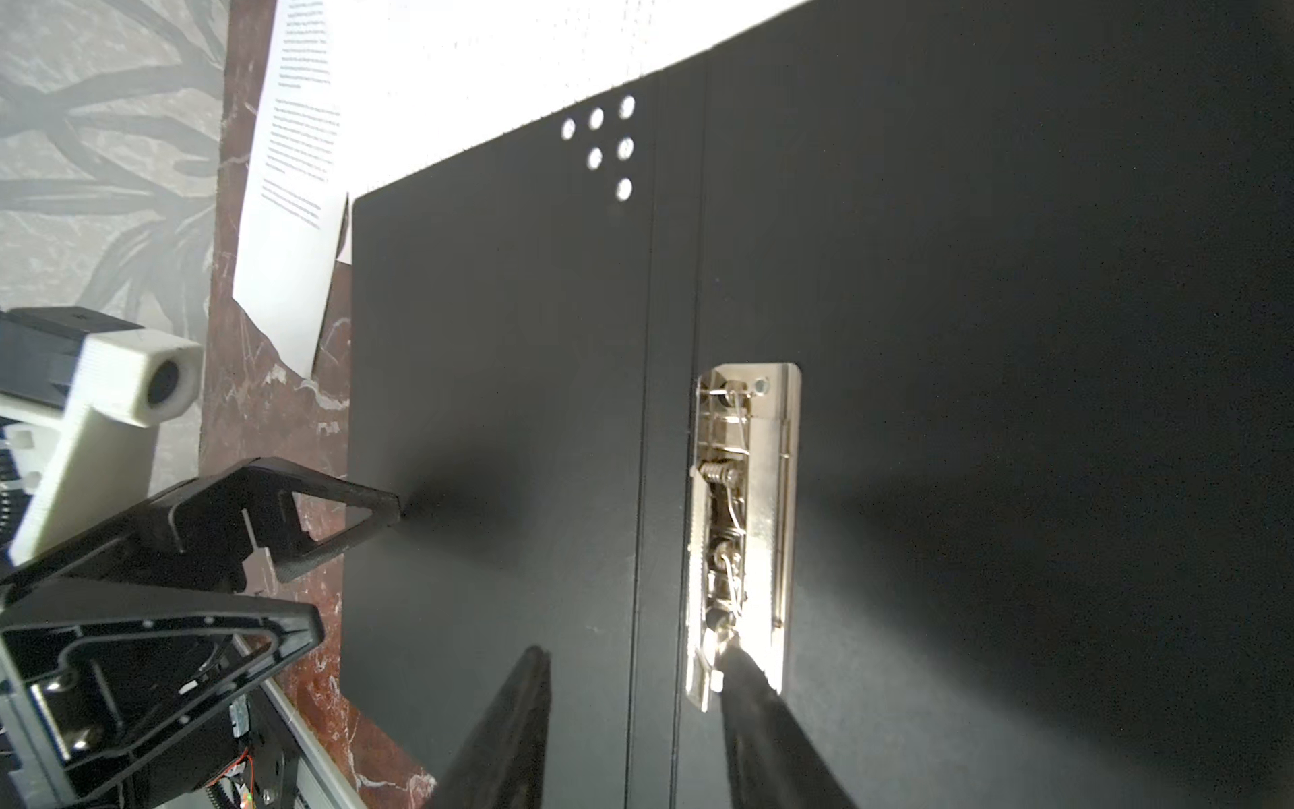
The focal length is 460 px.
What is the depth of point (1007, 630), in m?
0.11
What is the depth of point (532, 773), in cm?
7.7
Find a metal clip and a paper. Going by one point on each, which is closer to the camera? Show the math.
Metal clip: pixel (748, 397), depth ≈ 14.4 cm
Paper: pixel (294, 200), depth ≈ 37.1 cm
Comparison: 14.4 < 37.1
Closer: metal clip
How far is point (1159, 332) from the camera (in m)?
0.10
